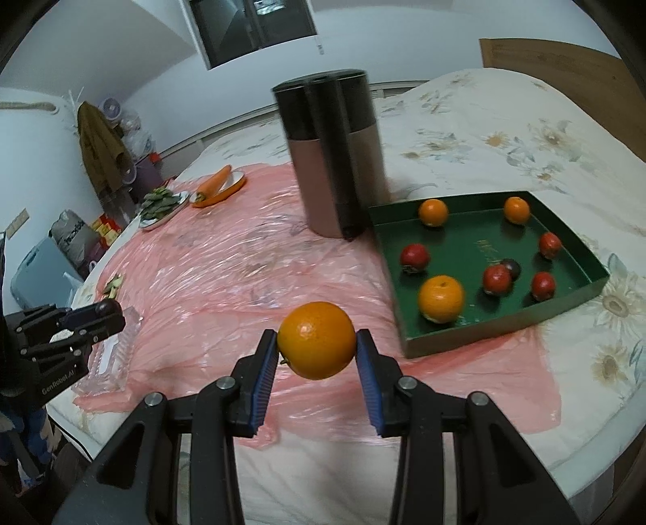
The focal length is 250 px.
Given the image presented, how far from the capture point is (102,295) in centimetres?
41.1

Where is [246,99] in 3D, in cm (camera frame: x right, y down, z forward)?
(-57.6, -141.3, 163.4)

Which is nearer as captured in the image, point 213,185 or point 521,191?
point 521,191

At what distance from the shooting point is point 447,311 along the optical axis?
0.192m

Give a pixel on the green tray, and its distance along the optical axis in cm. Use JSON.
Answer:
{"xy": [477, 331], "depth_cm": 17.6}

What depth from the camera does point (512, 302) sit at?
20.4 centimetres

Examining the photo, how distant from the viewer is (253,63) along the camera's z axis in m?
1.412

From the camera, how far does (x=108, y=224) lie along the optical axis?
150.7cm

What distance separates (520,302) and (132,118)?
2.744 metres

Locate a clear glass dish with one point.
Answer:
(109,355)

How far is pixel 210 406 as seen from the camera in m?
0.064

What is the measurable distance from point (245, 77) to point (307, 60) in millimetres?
510

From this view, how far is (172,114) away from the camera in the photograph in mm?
1628

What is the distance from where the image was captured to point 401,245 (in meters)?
0.310

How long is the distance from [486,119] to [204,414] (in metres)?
0.868

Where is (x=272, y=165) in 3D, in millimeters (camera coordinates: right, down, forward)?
(-123, -300, 654)

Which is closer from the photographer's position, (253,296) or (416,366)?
(416,366)

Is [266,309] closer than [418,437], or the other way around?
[418,437]

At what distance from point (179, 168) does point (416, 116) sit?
86.18 inches
